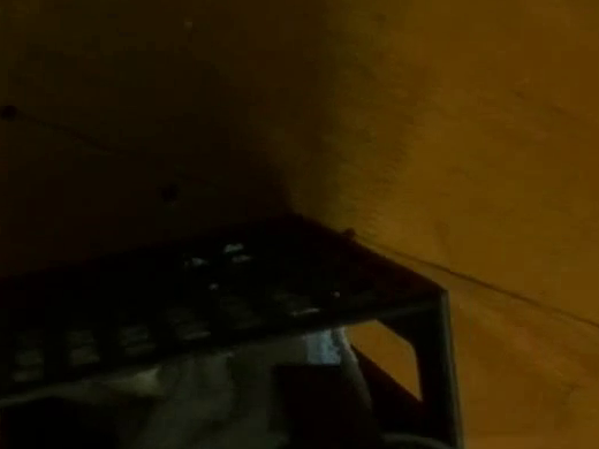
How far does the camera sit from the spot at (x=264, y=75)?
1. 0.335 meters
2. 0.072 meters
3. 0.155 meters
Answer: 1
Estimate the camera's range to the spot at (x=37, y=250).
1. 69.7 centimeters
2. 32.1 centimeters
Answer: 2
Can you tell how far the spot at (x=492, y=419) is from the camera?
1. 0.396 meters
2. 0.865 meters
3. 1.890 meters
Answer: 1
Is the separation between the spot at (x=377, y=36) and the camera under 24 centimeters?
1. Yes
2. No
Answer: 2
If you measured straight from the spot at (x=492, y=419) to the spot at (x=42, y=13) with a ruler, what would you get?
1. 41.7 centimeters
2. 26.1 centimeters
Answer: 2
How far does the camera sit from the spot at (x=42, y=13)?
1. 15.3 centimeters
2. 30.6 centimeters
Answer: 2
